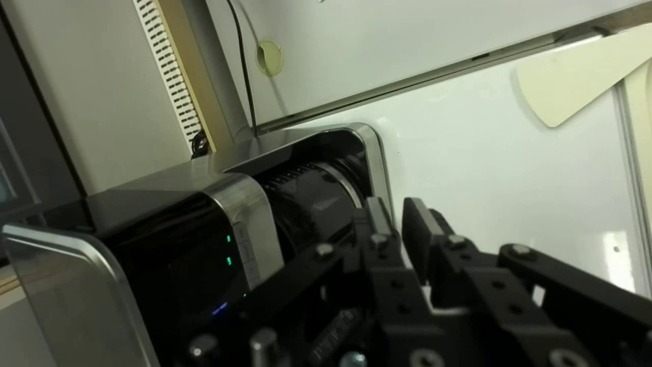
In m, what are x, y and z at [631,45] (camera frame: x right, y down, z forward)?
(0.265, -0.123, 0.327)

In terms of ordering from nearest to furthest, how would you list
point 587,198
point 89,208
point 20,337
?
point 89,208 → point 587,198 → point 20,337

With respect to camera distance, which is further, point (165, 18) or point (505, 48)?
point (165, 18)

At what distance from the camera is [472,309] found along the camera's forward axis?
96 millimetres

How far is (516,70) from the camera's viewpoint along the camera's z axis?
38.5 centimetres

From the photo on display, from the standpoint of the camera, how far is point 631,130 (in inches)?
13.69

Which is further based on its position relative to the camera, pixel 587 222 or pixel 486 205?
pixel 486 205

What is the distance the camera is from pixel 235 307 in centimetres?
9.5

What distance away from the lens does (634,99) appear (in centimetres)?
34.0

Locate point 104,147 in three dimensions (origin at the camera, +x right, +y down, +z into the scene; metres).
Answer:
(-0.385, -0.066, 0.644)

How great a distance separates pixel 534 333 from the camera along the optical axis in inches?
3.09

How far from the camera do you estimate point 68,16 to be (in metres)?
0.608

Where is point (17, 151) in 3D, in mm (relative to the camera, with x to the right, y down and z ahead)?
(-434, -48, 522)

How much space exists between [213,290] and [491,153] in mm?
328

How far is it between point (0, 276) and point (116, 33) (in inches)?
17.15

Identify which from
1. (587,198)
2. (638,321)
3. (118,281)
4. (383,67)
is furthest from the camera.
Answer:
(383,67)

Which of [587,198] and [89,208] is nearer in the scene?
[89,208]

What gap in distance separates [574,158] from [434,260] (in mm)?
336

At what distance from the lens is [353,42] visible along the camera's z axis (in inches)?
23.42

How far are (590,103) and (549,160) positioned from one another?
6.5 cm

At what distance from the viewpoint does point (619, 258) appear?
38.3 cm

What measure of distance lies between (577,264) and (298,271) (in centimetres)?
41.2

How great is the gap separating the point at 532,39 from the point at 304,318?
1.498ft
